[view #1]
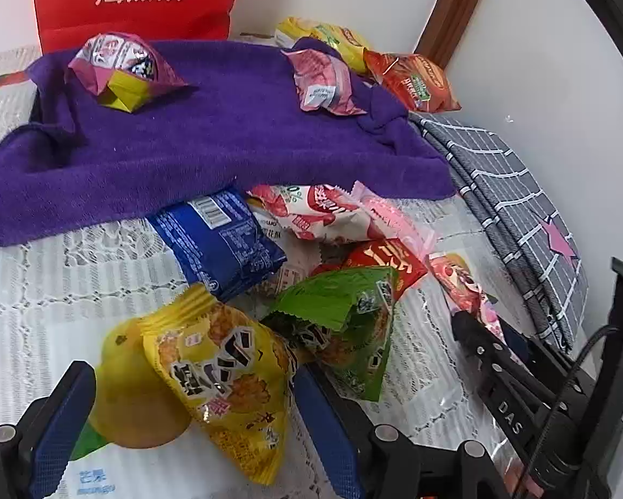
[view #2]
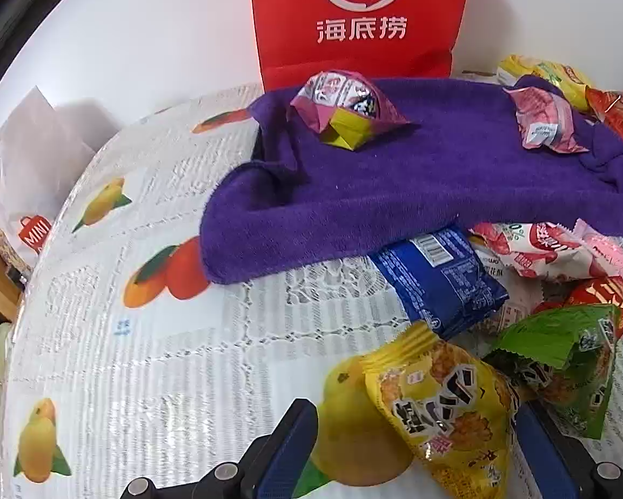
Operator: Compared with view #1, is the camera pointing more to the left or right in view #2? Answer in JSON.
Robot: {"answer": "left"}
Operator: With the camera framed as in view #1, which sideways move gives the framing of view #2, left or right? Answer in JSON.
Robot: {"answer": "left"}
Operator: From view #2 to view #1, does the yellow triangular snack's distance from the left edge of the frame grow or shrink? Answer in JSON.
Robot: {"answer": "shrink"}
